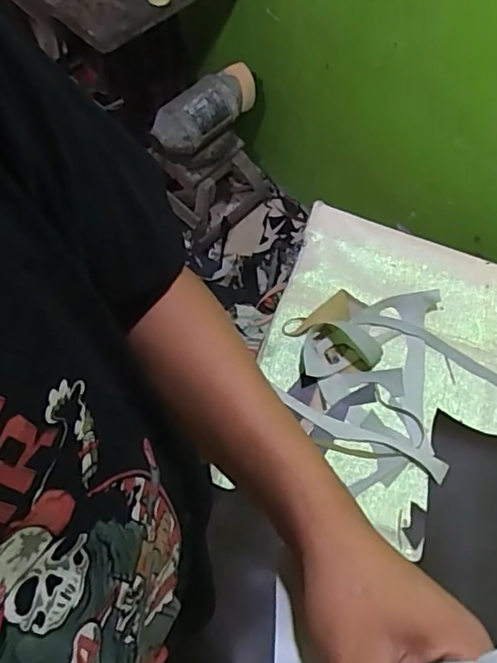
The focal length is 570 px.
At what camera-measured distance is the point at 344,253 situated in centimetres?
86.4

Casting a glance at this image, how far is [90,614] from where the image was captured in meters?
0.35

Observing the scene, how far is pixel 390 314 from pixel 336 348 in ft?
0.33

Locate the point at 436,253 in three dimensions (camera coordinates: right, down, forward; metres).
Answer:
(0.289, -0.120, 0.850)

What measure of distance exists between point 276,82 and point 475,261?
84.0 centimetres

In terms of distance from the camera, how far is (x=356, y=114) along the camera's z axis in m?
1.28

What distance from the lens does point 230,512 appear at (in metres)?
0.71

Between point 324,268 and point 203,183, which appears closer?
point 324,268

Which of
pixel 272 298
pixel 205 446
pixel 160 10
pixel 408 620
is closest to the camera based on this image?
pixel 408 620

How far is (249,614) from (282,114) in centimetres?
121.4

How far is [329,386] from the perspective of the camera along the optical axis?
0.79 meters

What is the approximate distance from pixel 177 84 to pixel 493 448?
4.387ft

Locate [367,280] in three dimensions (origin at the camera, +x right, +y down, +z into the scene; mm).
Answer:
(182, -78, 850)

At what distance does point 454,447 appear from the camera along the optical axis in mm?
743

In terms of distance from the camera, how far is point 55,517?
12.19 inches

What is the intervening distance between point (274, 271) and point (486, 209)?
633 mm

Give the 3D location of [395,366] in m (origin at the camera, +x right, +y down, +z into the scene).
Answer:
(0.206, 0.048, 0.791)

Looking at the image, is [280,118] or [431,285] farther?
[280,118]

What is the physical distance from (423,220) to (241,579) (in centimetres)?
92.5

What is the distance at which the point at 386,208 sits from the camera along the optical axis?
137.4cm

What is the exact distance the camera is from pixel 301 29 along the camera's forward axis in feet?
4.10

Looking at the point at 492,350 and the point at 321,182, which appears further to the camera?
the point at 321,182

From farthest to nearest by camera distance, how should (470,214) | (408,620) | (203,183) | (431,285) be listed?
1. (203,183)
2. (470,214)
3. (431,285)
4. (408,620)
